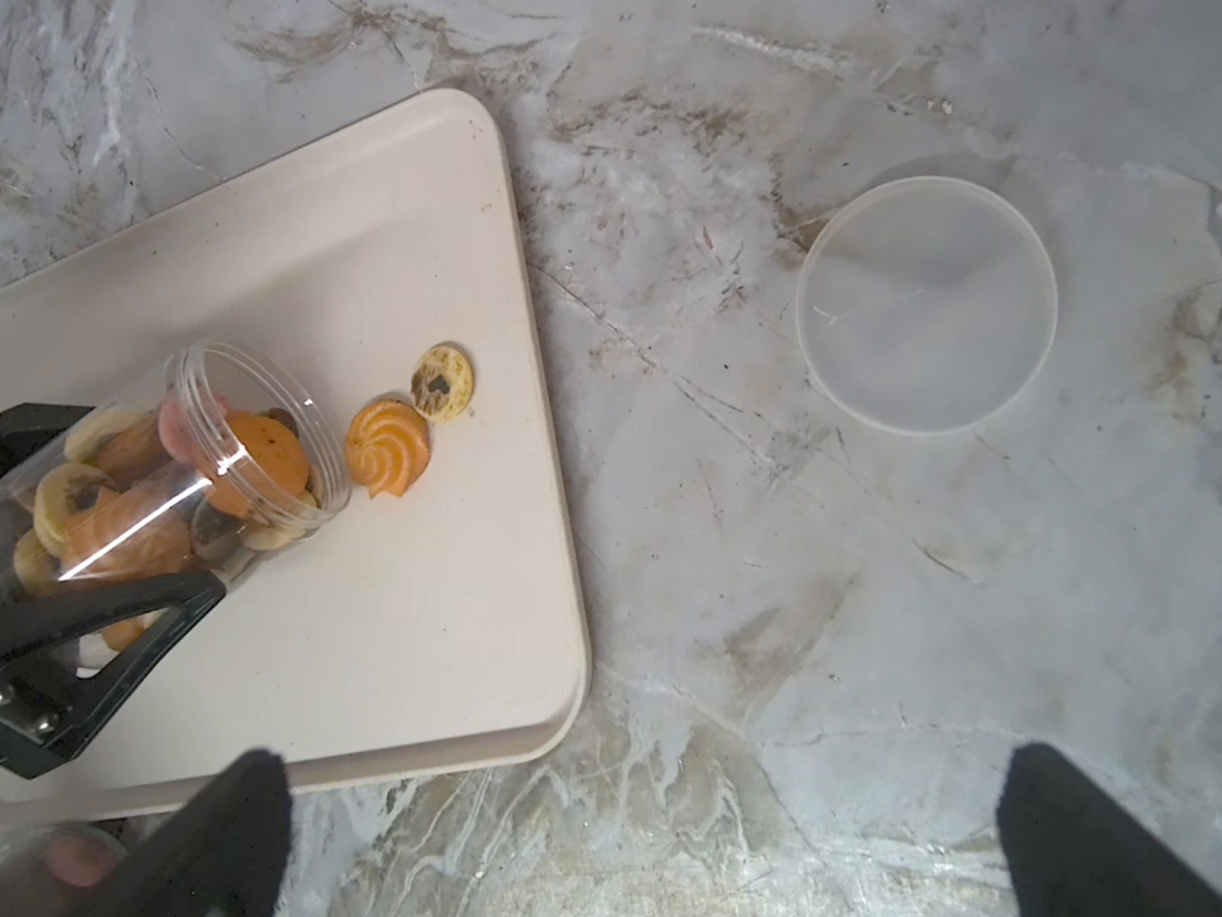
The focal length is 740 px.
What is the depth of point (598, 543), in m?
0.30
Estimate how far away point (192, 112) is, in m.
0.41
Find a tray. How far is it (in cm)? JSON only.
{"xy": [394, 656], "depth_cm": 32.1}
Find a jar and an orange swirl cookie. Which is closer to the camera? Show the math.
Jar: pixel (195, 475), depth ≈ 26.3 cm
Orange swirl cookie: pixel (387, 434), depth ≈ 32.4 cm
Depths: 26.3 < 32.4
Closer: jar
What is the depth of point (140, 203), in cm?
41.3
